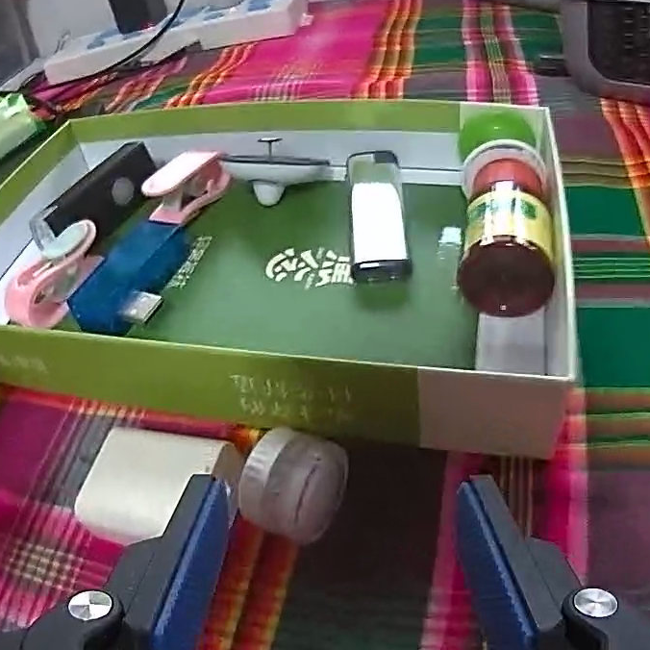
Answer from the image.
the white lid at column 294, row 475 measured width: 2.5 centimeters
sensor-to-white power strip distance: 42.4 centimeters
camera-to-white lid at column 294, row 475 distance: 13.5 centimeters
